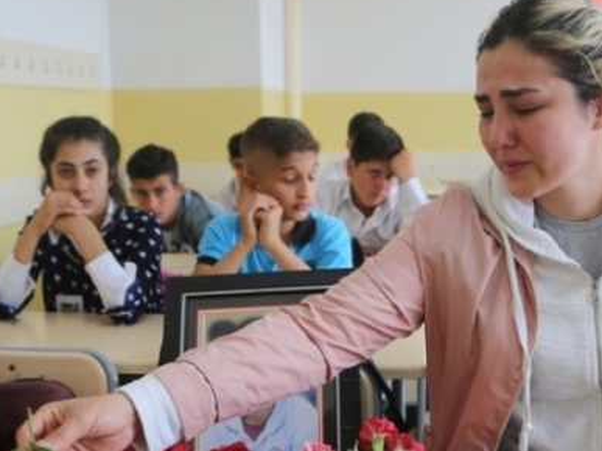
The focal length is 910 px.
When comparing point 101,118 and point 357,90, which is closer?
point 101,118

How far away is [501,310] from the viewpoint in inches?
52.6

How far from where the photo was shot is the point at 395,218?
3.74 metres

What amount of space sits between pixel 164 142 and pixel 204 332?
3.51 meters

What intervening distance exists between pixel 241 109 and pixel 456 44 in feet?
5.38

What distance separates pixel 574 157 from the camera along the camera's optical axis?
1328 millimetres

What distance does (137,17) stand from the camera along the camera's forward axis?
4980 millimetres

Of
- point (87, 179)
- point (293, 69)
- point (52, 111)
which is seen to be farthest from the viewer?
point (293, 69)

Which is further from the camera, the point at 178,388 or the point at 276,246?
the point at 276,246

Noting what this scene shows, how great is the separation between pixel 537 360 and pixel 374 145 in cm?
241

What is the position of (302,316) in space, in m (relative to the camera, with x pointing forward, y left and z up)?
(1.30, 0.00, -0.13)

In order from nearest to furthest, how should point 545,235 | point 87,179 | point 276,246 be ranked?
point 545,235, point 276,246, point 87,179

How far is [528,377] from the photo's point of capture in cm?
130

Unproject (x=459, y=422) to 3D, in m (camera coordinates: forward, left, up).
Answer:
(1.37, -0.24, -0.30)

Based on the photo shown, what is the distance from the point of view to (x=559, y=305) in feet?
4.38

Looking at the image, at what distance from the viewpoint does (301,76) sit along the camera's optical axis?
5.95 metres

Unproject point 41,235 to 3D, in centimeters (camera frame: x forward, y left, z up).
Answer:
(261, 72, -3)

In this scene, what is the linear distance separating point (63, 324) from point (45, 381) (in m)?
0.79

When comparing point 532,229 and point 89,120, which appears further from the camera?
point 89,120

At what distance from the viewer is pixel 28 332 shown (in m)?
2.47

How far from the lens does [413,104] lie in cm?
590

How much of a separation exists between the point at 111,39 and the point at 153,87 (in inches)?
12.8

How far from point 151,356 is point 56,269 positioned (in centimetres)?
73
